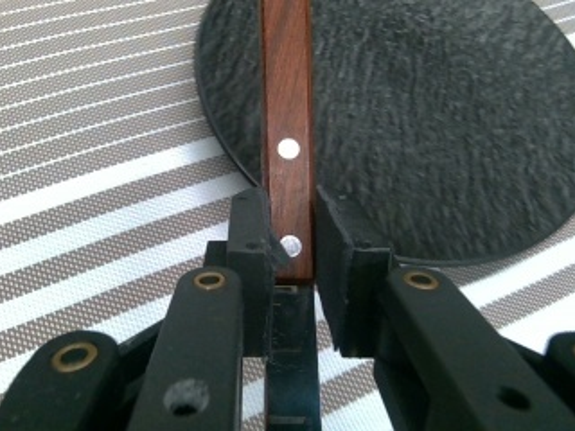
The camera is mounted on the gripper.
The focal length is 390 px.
- distance from camera to the spot at column 49, row 27: 20.4 centimeters
- the spot at column 538, row 74 distance to camera: 22.6 centimeters
- the spot at column 180, row 270 camera depth: 16.6 centimeters
- the spot at column 362, row 404 vs the spot at column 196, row 299 depth delta: 9.4 centimeters
